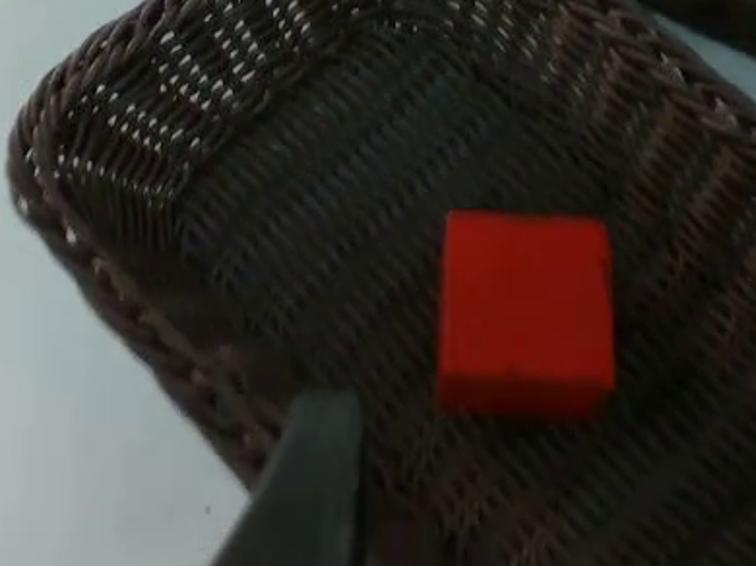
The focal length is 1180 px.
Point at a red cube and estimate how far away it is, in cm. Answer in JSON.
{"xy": [528, 347], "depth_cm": 33.8}
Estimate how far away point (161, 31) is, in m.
0.393
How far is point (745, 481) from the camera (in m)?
0.368
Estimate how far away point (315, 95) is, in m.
0.431
